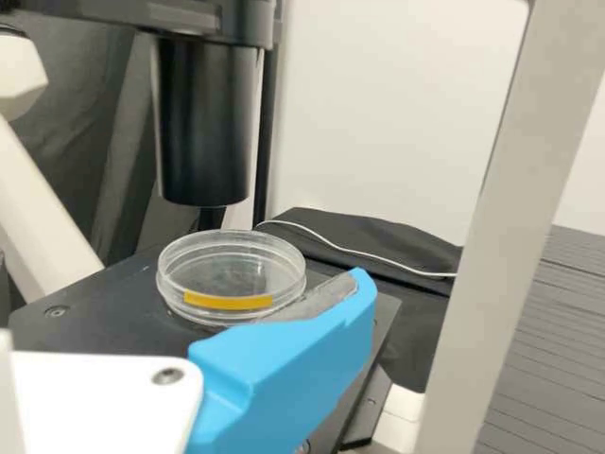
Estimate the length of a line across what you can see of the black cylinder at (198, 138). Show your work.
True size: about 7.4 cm
Opposite edges: (193, 204), (207, 42)
Size in pixels = sqrt((207 - 193)^2 + (204 - 42)^2) = 163 px
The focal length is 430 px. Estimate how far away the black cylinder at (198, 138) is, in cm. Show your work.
Distance = focal length * true size / size in pixels = 430 * 7.4 / 163 = 19.5 cm
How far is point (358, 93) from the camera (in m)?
0.860
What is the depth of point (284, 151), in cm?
96.7
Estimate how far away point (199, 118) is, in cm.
19.6
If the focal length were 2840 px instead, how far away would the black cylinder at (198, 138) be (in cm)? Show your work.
Distance = focal length * true size / size in pixels = 2840 * 7.4 / 163 = 128.9 cm
